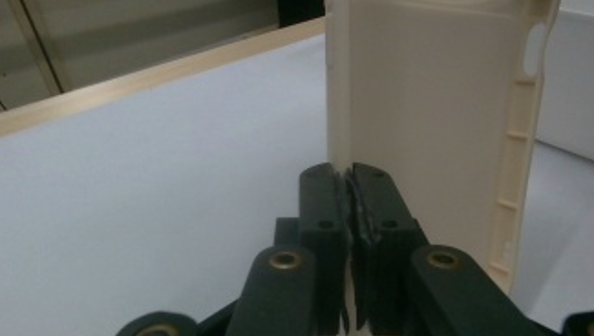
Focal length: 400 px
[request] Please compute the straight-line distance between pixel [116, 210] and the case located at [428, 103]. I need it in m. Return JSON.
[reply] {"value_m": 0.204}
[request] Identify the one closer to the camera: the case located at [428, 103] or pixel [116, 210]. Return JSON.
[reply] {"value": "case located at [428, 103]"}
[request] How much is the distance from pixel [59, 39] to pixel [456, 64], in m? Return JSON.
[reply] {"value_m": 1.472}
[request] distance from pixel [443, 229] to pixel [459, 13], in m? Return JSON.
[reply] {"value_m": 0.071}
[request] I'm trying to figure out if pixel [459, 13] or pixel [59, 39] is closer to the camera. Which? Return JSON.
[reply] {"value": "pixel [459, 13]"}
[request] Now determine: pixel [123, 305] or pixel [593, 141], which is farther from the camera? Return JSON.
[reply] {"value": "pixel [593, 141]"}
